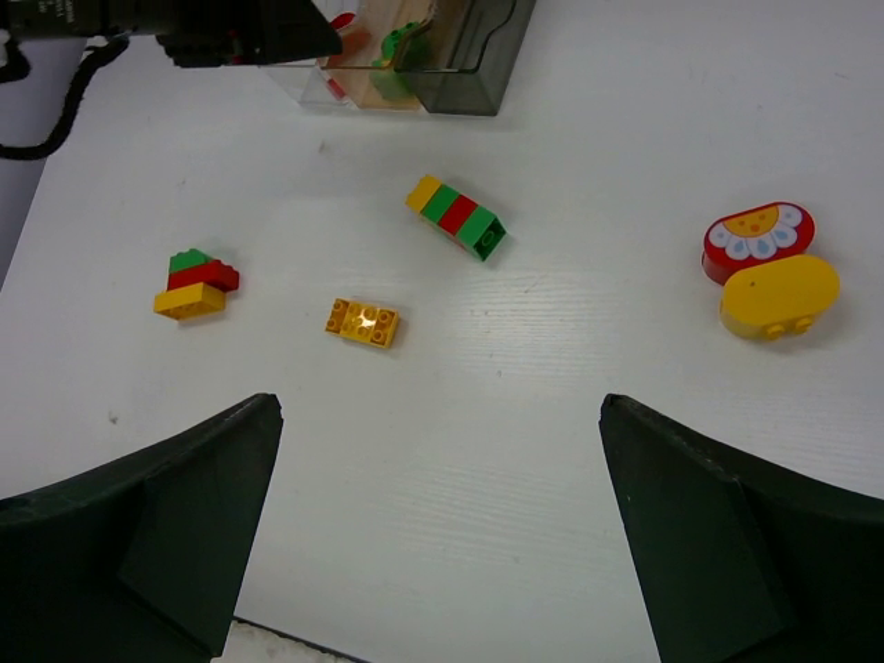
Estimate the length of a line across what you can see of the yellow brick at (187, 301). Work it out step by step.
Real size ~ 6.9 cm
Edge pixels: (155, 310), (224, 293)
Apparent size = sqrt((224 - 155)**2 + (310 - 293)**2) = 71 px
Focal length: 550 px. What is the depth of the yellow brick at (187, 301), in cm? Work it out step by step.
Depth = focal length * real size / apparent size = 550 * 6.9 / 71 = 53.5 cm
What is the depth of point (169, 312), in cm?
53.9
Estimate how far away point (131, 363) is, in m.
0.576
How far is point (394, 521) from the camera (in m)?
0.416
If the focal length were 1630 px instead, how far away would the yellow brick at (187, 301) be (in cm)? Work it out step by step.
Depth = focal length * real size / apparent size = 1630 * 6.9 / 71 = 158.4 cm
